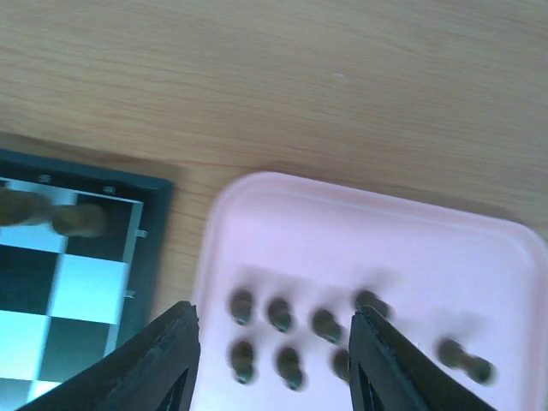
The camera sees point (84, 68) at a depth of 7.5in.
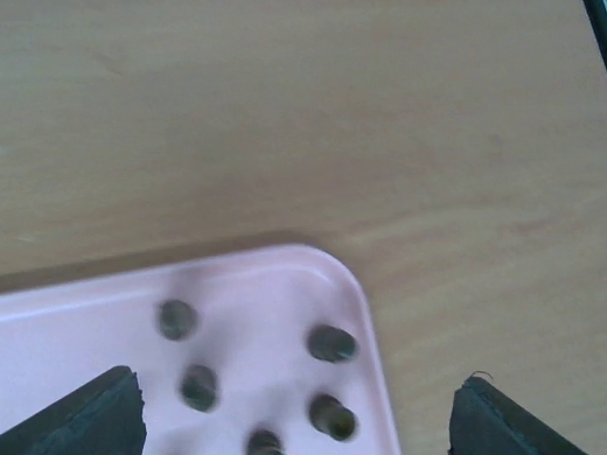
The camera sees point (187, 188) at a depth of 8.9in.
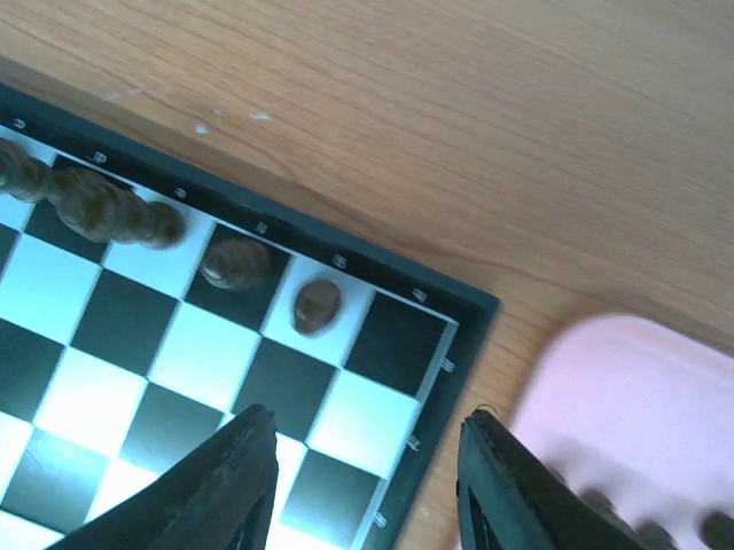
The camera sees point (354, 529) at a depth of 6.6in.
